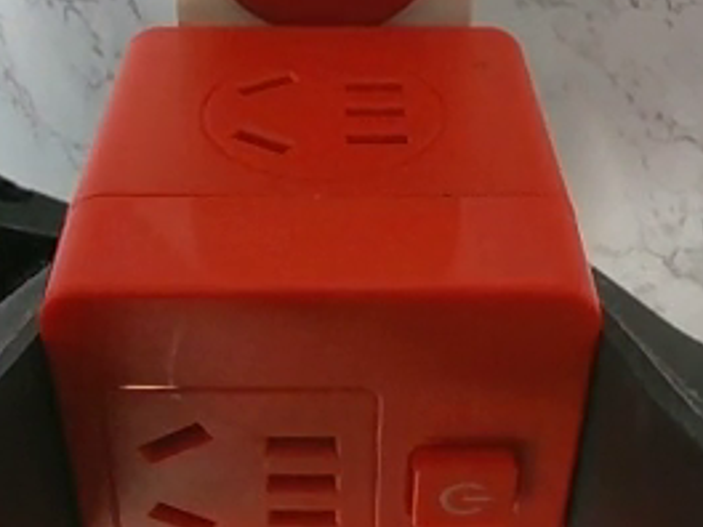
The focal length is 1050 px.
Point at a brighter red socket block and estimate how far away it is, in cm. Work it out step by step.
Pixel: (323, 307)
Opposite edges: (43, 323), (597, 329)
Size in pixels = √((597 − 43)² + (329 − 323)²) = 554 px
True size ≈ 5.8 cm
Depth = focal length × true size / size in pixels = 1050 × 5.8 / 554 = 11.0 cm
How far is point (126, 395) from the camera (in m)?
0.112
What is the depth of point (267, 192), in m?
0.118
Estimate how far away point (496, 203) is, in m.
0.118
